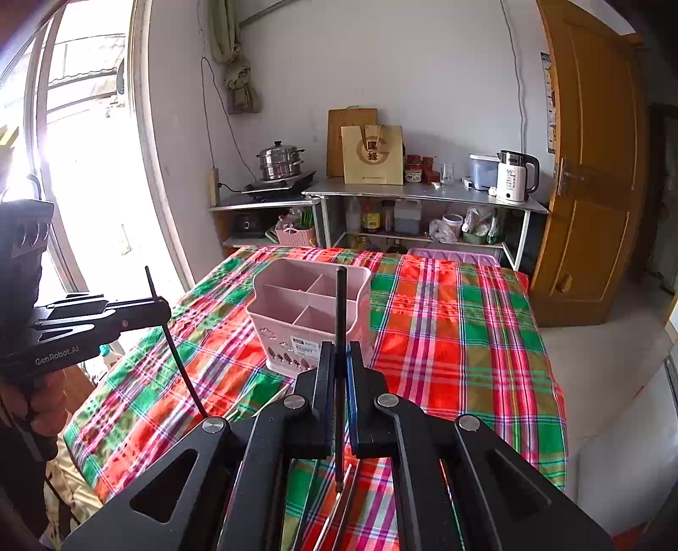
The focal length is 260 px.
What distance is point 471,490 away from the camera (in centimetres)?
4.3

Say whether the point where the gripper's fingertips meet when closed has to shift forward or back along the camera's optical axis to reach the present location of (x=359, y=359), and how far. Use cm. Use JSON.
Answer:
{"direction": "back", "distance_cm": 2.6}

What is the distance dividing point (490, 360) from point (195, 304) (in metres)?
0.597

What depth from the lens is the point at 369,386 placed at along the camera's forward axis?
0.088 meters

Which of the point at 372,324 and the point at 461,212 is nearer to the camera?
the point at 372,324

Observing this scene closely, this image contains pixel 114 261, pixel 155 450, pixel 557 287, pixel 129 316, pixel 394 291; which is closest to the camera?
pixel 129 316

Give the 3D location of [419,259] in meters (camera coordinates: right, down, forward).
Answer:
(0.203, -0.063, 0.623)

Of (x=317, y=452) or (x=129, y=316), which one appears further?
(x=129, y=316)

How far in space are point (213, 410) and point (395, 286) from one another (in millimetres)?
409

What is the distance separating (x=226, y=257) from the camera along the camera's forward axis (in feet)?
5.449

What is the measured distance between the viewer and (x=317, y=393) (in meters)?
0.084

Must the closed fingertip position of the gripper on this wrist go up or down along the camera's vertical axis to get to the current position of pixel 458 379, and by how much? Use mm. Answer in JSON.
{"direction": "down", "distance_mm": 97}

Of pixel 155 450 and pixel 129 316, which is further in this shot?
pixel 155 450

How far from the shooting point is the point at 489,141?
3.827ft

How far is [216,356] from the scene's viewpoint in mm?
398

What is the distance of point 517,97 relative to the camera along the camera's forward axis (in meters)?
0.937

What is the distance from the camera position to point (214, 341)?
16.94 inches

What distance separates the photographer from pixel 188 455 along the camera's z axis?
5.3 centimetres

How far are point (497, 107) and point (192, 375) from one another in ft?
5.852

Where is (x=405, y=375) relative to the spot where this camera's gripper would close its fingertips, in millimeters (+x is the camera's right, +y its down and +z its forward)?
(95, 92, 214)

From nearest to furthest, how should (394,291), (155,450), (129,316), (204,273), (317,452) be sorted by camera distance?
(317,452), (129,316), (155,450), (394,291), (204,273)

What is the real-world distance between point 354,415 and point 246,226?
5.497ft

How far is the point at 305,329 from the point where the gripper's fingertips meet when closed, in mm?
165

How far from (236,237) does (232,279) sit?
1.113 metres

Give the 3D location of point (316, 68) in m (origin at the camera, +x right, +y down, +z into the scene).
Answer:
(-0.132, -1.363, 1.229)

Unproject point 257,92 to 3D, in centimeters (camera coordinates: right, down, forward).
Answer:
(-55.7, -133.4, 139.1)

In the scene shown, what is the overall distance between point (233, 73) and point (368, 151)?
1111 millimetres
